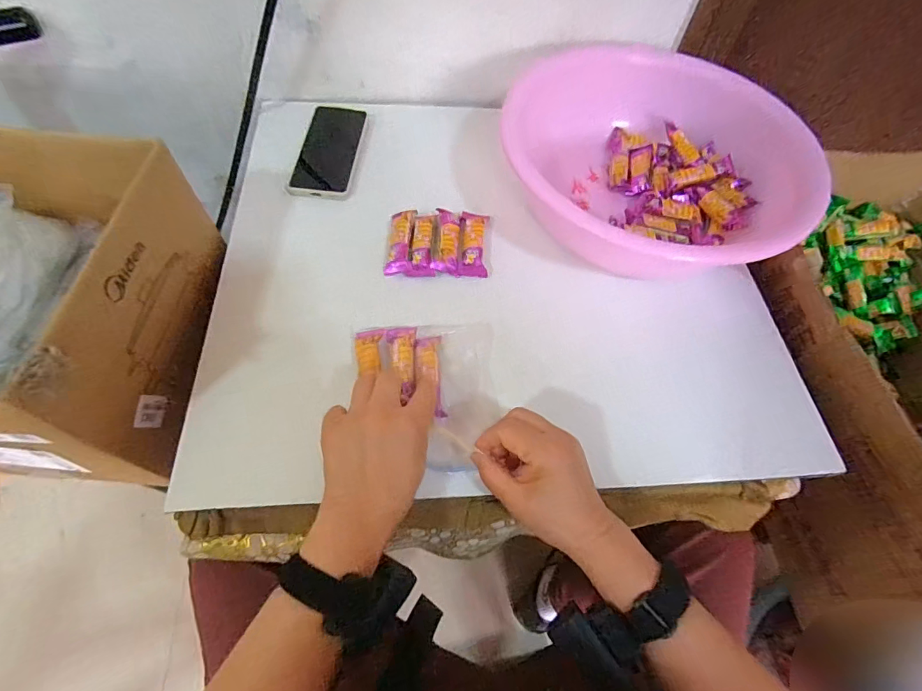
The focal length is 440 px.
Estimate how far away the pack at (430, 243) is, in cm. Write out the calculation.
Endpoints: (387, 241), (486, 242)
Actual size ≈ 11.4 cm
Size in pixels = sqrt((486 - 387)^2 + (242 - 241)^2) = 99 px
Depth = focal length * actual size / size in pixels = 440 * 11.4 / 99 = 50.7 cm
